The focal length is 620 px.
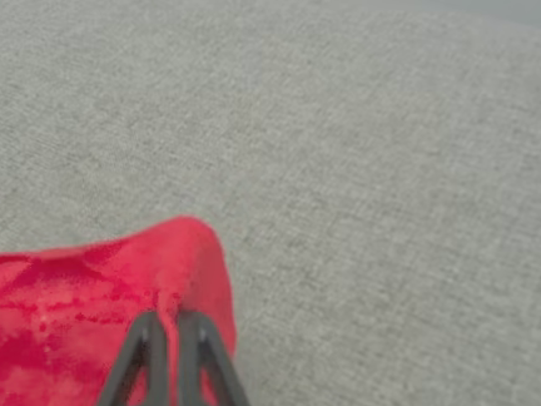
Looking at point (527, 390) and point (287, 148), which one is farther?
point (287, 148)

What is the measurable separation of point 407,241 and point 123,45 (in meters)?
0.14

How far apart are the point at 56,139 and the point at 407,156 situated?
4.36 inches

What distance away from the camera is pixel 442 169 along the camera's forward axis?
184 millimetres

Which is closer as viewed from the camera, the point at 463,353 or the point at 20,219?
the point at 463,353

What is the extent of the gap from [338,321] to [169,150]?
8.2 centimetres

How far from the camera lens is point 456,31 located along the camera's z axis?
0.25 metres

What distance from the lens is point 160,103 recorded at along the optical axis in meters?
0.21

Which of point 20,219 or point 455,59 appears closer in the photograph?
point 20,219

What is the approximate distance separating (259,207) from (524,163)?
0.246 feet

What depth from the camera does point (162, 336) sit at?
0.288ft

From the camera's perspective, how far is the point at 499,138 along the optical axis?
0.639ft

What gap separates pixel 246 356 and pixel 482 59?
0.487 feet

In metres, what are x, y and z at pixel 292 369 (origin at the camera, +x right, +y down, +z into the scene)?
(0.005, 0.037, 0.135)

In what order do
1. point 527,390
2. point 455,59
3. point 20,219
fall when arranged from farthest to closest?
point 455,59
point 20,219
point 527,390

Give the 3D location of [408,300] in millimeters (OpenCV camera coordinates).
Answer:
(32, 23, 148)

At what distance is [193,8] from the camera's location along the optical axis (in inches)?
10.74

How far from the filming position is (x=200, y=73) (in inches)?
8.97

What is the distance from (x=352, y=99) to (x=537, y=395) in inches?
4.48

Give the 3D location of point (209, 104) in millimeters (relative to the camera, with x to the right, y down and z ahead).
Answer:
(-21, -33, 212)

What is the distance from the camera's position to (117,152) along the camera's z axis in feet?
0.64

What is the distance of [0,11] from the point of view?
27.8 centimetres

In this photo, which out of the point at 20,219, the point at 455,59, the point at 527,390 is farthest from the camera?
the point at 455,59
